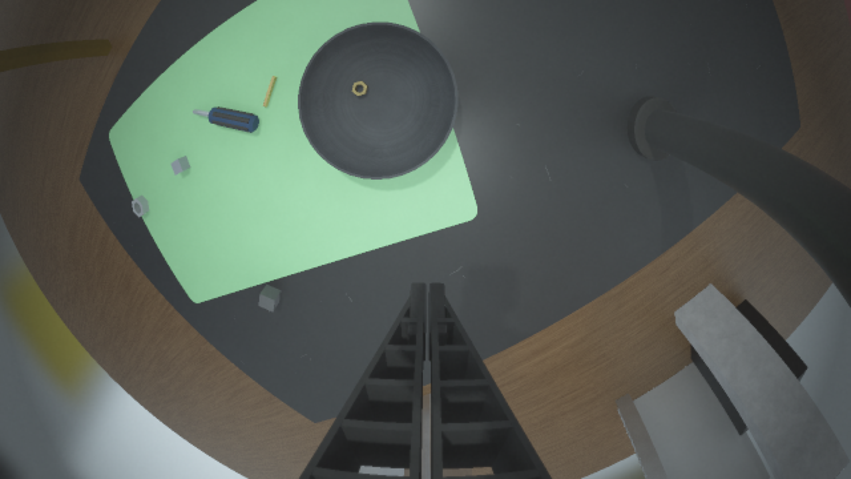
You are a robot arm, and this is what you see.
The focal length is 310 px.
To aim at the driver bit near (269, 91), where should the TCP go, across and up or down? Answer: Correction is 19.8 cm to the left and 7.4 cm up.
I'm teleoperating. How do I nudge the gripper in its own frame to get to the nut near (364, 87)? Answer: 7.2 cm to the left, 6.6 cm up and 27.5 cm forward.
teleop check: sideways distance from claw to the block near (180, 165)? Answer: 36.4 cm to the left.
